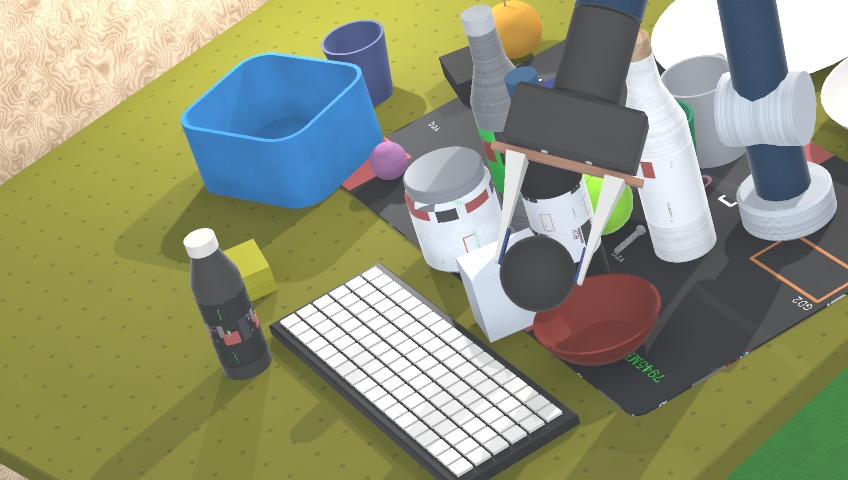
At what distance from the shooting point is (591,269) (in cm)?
234.3

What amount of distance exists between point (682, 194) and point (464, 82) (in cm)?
44.1

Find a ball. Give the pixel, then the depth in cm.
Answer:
(388, 160), 259.2 cm

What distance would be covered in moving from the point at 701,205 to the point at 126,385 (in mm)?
584

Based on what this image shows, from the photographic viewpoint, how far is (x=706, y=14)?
2.709 m

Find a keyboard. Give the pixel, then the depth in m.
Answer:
(423,377), 2.294 m

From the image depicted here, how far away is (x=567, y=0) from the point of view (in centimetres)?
283.7

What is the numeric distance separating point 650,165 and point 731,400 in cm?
24.9

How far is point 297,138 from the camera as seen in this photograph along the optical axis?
2.578 m

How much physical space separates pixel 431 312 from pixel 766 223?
0.325 meters

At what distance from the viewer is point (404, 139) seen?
267.9 centimetres

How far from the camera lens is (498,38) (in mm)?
2385

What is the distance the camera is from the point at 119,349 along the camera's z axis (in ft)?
8.198

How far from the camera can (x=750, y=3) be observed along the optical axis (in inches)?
87.86

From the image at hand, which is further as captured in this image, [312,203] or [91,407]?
[312,203]

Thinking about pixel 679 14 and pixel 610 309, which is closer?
pixel 610 309

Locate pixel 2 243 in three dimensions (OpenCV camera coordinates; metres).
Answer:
(-0.458, 0.004, 2.732)

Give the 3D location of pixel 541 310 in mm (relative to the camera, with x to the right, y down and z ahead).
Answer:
(87, 52, 1860)

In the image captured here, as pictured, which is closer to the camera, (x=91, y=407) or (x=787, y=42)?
(x=91, y=407)
